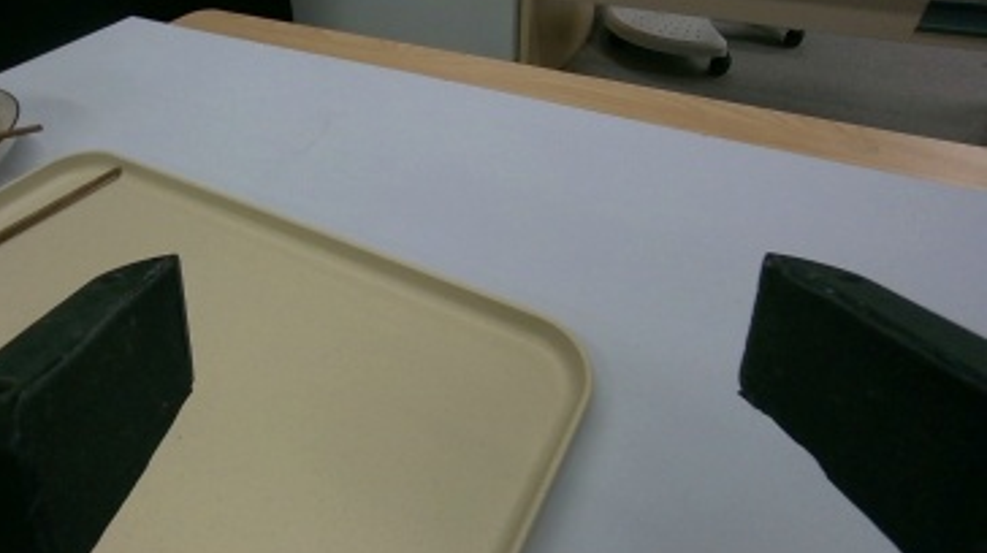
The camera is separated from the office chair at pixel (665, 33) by 173.9 centimeters.
